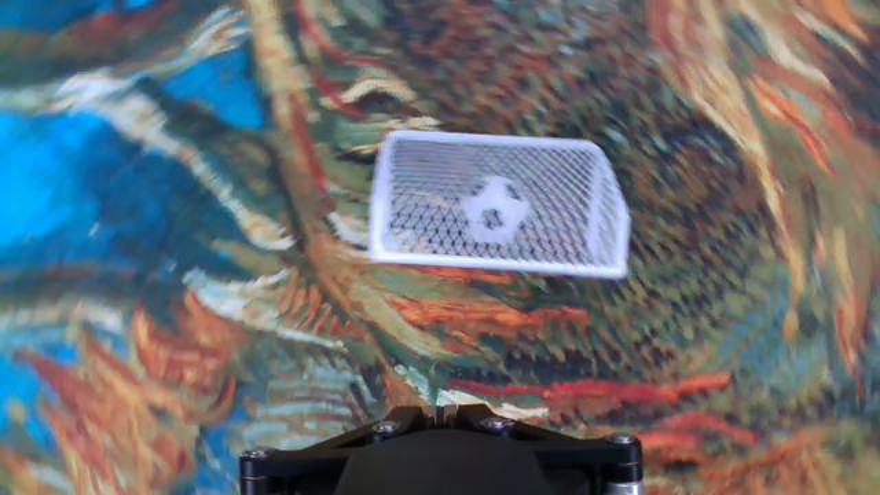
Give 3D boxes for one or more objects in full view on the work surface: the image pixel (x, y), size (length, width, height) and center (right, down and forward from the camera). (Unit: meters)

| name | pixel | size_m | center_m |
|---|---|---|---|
| white mesh basket | [546, 205] | [0.113, 0.061, 0.065] | [0.026, -0.024, 0.295] |

